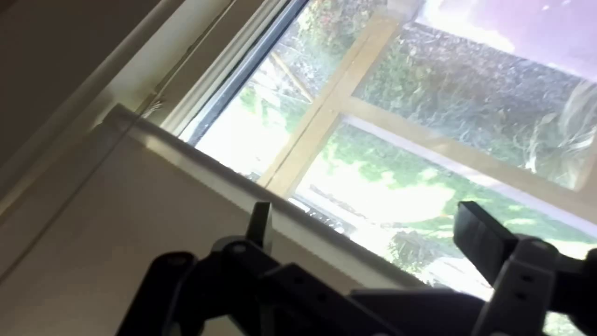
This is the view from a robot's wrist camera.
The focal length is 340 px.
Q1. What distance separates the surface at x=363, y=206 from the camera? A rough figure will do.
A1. 72 cm.

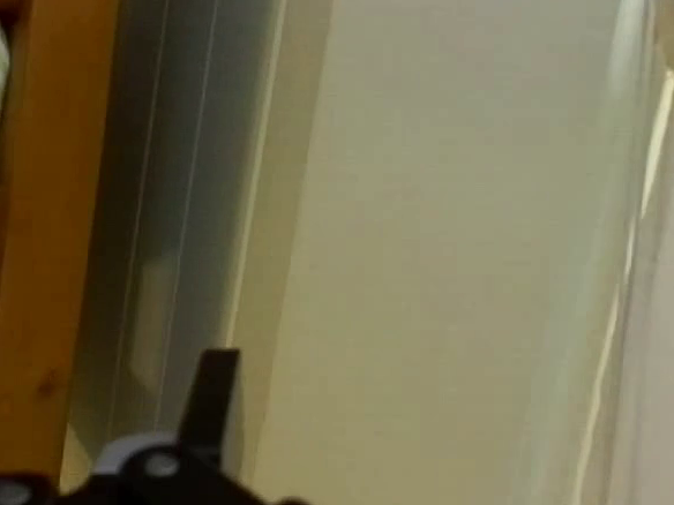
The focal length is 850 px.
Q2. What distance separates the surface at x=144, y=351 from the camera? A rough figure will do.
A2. 55 cm.

